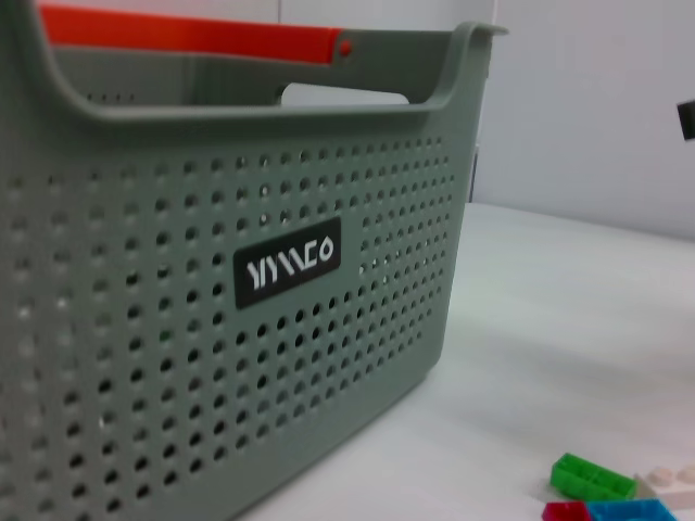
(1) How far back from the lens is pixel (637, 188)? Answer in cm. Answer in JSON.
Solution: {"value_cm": 79.6}
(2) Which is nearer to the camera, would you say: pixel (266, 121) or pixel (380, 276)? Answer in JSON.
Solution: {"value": "pixel (266, 121)"}
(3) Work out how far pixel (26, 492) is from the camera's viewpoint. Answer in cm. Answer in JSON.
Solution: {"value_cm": 18.5}
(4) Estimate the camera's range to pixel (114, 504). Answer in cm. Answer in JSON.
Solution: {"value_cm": 20.9}
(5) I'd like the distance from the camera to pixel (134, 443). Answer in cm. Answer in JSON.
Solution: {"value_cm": 20.9}
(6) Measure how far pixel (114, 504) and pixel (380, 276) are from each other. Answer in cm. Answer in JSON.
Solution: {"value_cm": 14.4}
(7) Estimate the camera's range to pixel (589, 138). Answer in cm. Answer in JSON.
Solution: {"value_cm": 81.3}
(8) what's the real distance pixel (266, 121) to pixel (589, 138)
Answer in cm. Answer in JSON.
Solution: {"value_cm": 69.3}
